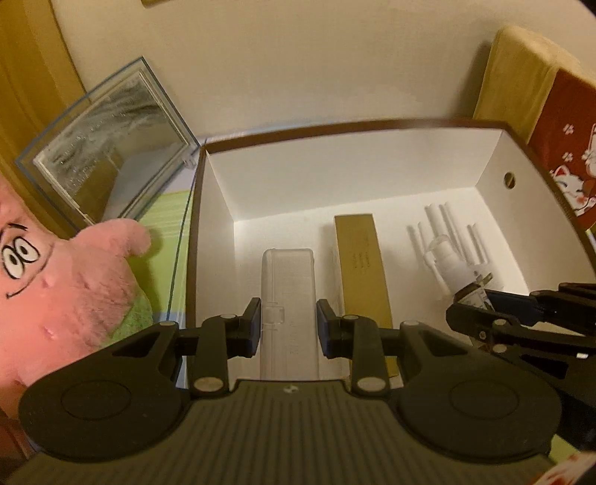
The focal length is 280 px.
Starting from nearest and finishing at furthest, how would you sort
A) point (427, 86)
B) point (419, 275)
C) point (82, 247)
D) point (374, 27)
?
point (82, 247), point (419, 275), point (374, 27), point (427, 86)

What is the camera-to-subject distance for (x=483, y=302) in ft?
0.46

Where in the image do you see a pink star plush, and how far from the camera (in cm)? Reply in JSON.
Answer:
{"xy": [63, 283], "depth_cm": 15.0}

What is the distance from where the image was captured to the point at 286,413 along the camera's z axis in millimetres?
51

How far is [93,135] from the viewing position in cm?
25.3

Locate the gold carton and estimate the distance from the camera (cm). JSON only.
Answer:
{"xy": [363, 269], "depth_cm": 21.2}

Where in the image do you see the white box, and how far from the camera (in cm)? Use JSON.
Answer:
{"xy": [335, 175], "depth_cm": 27.7}

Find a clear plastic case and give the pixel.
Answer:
[288, 298]

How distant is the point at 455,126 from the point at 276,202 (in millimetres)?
213

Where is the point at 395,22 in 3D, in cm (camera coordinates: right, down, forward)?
(14.8, -30.3, 28.3)

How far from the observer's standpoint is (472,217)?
29.7 cm

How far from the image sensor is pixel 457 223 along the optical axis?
294mm

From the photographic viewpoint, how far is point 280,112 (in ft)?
1.32

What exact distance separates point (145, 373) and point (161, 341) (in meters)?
0.02

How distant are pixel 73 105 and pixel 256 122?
0.28 metres

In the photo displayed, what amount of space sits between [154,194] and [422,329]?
0.36m

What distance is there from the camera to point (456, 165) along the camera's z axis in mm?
283

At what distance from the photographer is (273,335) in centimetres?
12.5

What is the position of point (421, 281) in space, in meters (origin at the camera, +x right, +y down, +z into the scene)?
(0.136, 0.045, 0.263)

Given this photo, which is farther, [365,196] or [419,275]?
[365,196]

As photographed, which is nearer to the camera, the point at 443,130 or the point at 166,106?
the point at 443,130
